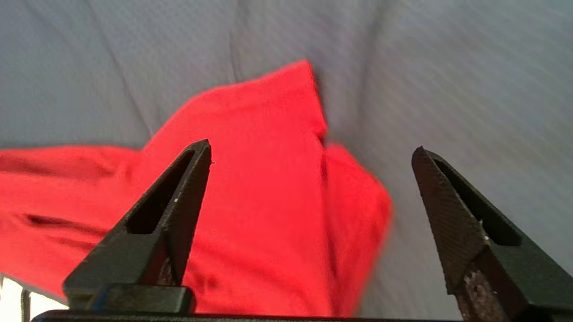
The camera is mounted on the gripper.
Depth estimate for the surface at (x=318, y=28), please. approx. 8.3 inches
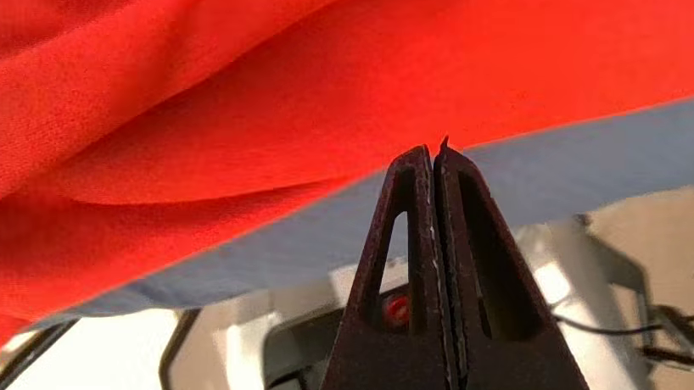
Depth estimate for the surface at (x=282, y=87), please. approx. 5.5 inches
